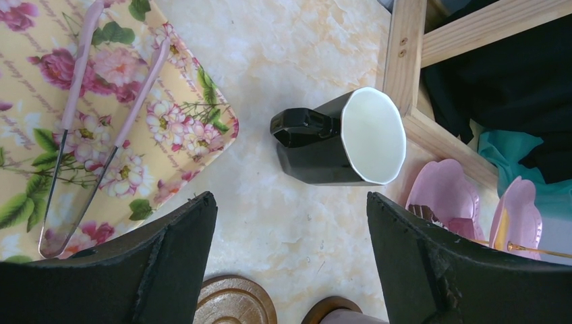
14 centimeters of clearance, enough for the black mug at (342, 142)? yep
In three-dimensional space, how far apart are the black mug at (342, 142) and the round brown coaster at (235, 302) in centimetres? 17.3 centimeters
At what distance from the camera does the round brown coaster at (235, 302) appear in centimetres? 26.4 centimeters
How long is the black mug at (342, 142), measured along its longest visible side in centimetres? 12.5 centimeters
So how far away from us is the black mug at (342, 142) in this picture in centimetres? 22.2 centimeters
